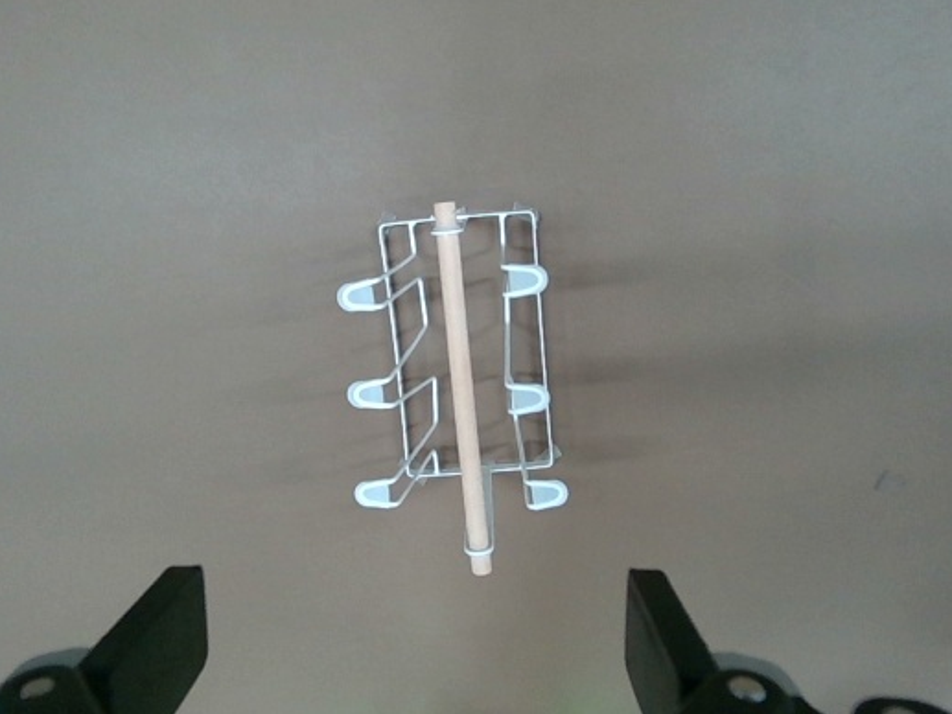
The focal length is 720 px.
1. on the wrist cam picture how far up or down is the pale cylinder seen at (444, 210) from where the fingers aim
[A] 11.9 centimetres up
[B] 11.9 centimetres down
A
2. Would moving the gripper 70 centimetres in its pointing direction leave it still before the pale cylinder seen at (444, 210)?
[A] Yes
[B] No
B
